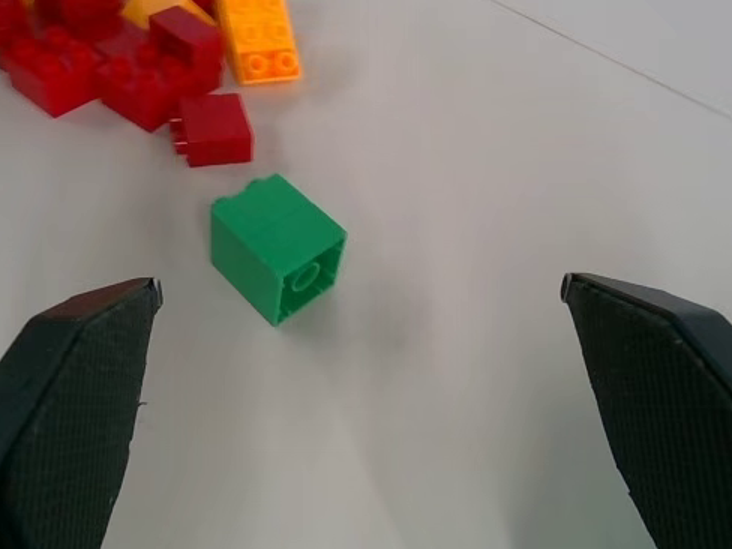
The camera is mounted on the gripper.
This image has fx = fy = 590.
Estimate depth: pixel (275,372). Answer: 20.3 centimeters
Of pixel (486,458) and pixel (291,96), which one is farther from the camera? Answer: pixel (291,96)
Tell me the distance from the viewpoint to pixel (116,294). Answer: 8.6 centimeters
Relative to the camera, is pixel (651,375) farther off than pixel (383,432)? Yes or no? Answer: no
Guess how far pixel (419,392) is from the lens. Answer: 20.8 centimeters
How much distance lies between pixel (651,375) and pixel (275,372), point to point? Answer: 14.3 centimeters
Distance of pixel (486,458) relative to pixel (291,96)? Answer: 19.6 centimeters
